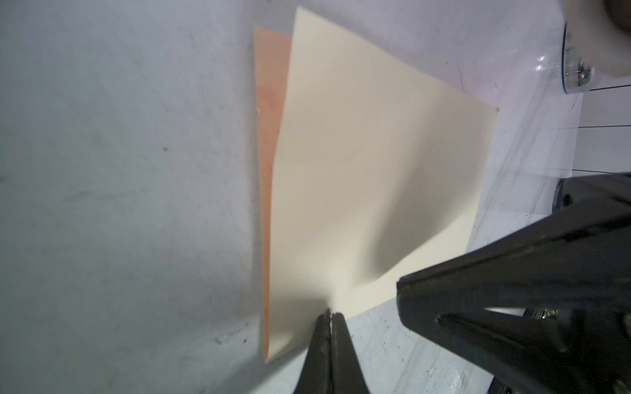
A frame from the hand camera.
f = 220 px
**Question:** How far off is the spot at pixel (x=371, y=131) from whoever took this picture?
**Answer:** 0.083 meters.

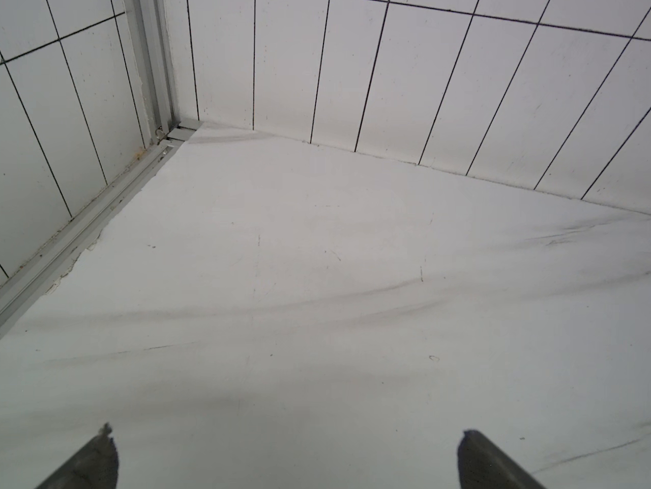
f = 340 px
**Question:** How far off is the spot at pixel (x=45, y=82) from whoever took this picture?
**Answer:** 0.303 meters.

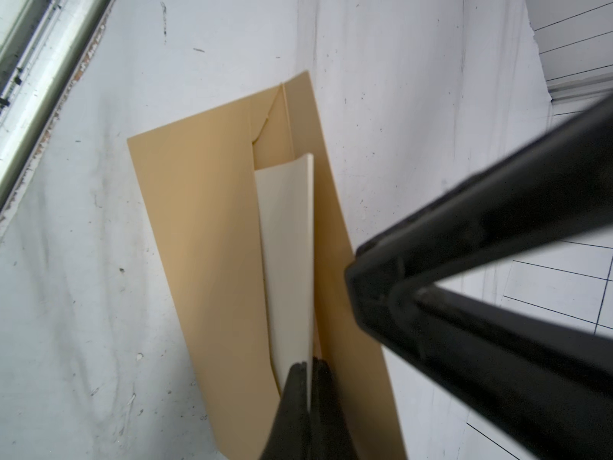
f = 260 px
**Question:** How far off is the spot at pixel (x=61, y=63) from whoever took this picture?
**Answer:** 0.124 meters.

